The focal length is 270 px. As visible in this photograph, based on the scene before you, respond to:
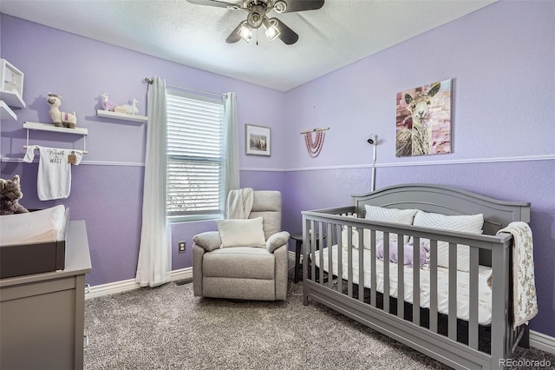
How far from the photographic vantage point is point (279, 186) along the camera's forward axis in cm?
393

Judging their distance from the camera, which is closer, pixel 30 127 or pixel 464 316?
pixel 464 316

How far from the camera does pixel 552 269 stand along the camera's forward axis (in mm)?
1772

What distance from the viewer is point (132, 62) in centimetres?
272

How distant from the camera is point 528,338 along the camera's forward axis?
5.78 ft

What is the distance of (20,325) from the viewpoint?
77 cm

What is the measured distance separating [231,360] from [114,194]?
6.33ft

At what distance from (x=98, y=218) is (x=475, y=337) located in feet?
9.88

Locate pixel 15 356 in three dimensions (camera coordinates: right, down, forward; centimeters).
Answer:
(-74, 48, 75)

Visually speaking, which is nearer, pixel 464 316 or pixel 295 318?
pixel 464 316

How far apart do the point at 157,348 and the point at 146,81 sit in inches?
97.0

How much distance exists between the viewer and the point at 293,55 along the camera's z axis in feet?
9.18

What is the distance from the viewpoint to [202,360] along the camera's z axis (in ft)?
5.37

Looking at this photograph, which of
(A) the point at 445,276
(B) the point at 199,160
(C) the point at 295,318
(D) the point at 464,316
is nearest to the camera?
(D) the point at 464,316

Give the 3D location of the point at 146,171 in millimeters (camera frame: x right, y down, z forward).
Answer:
(-1344, -138, 2746)

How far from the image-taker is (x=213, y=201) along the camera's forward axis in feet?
10.8

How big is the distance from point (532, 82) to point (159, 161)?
125 inches

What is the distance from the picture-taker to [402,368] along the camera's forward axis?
5.14 ft

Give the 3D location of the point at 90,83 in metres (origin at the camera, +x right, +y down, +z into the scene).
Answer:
(-1.76, -0.95, 2.51)

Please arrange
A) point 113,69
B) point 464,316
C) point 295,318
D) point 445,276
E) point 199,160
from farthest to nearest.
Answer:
point 199,160 > point 113,69 > point 295,318 > point 445,276 > point 464,316

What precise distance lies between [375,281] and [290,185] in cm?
217

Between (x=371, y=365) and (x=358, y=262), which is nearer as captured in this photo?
(x=371, y=365)

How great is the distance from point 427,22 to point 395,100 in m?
0.67
